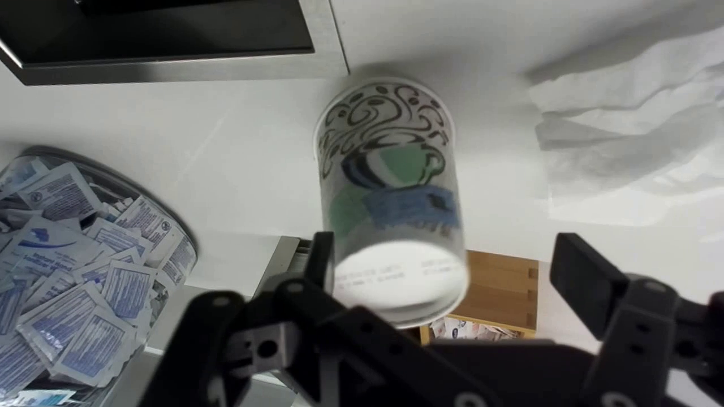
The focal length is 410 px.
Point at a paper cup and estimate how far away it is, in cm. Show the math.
Position in the image: (386, 130)
Endpoints: (323, 210), (457, 196)
Apparent size = sqrt((457 - 323)^2 + (210 - 196)^2) = 135 px
True size: about 6.5 cm
Depth = focal length * true size / apparent size = 410 * 6.5 / 135 = 19.7 cm
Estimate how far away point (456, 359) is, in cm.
9.0
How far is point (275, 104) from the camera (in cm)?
28.4
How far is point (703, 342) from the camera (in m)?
0.111
